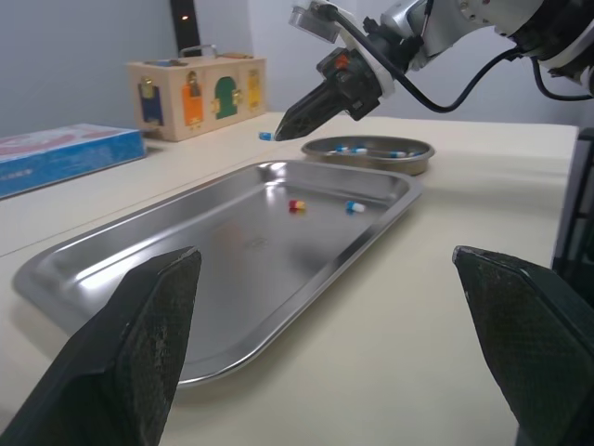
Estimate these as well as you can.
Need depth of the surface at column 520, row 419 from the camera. 75 millimetres
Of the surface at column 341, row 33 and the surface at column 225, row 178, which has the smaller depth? The surface at column 341, row 33
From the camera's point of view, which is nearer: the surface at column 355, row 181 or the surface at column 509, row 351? The surface at column 509, row 351
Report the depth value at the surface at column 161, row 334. 71 millimetres
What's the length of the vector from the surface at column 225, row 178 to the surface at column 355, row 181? 141 millimetres
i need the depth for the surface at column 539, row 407 68 millimetres
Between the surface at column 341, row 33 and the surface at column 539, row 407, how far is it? 326 millimetres
